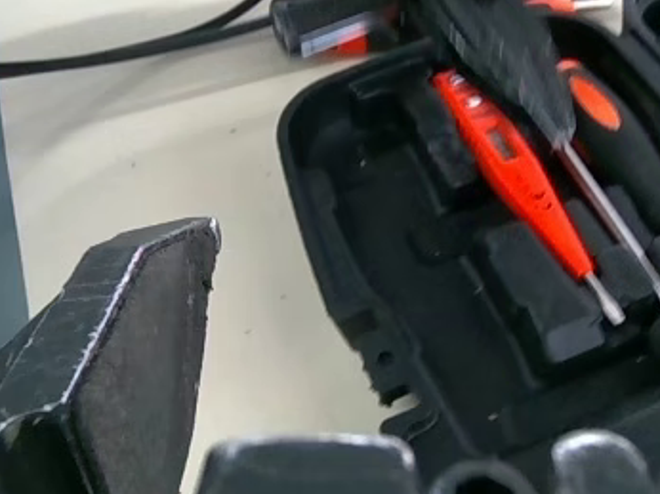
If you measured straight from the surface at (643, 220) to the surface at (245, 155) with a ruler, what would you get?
~6.2 inches
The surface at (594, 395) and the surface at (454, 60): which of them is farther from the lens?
the surface at (454, 60)
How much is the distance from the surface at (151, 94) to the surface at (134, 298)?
~11.4 inches
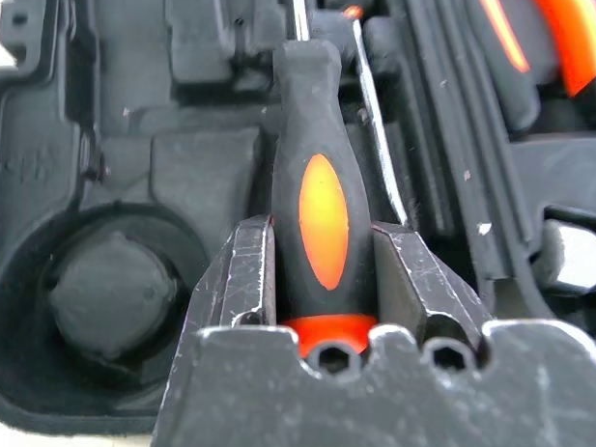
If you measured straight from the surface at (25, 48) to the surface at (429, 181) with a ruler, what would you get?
~5.2 inches
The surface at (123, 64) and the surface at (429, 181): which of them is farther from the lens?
the surface at (123, 64)
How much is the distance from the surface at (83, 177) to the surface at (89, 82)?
~1.7 inches
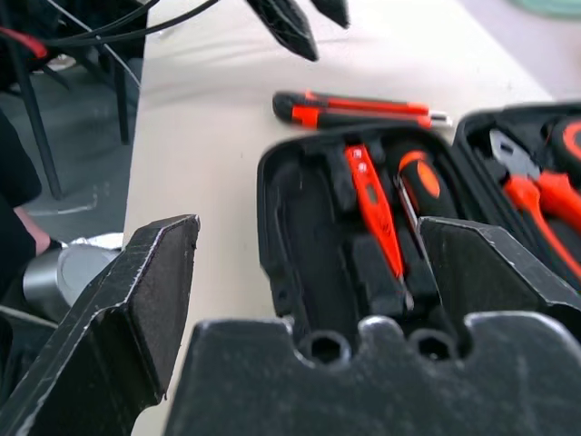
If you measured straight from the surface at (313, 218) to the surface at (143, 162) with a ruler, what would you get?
~6.2 inches
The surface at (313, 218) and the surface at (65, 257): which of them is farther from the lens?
the surface at (65, 257)
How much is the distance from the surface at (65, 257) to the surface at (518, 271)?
~17.2 inches
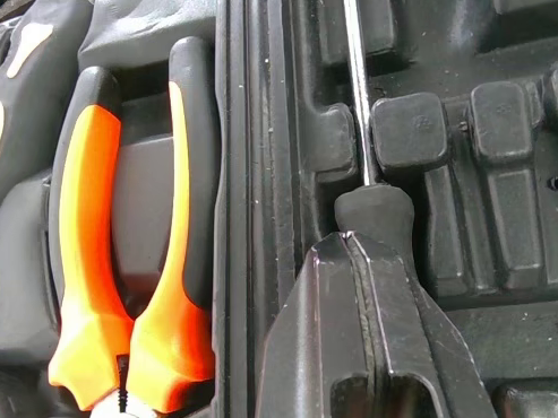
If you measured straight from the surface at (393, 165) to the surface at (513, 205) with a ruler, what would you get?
~1.1 inches
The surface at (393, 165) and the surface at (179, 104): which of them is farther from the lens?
the surface at (179, 104)
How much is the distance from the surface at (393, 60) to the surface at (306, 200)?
~2.1 inches
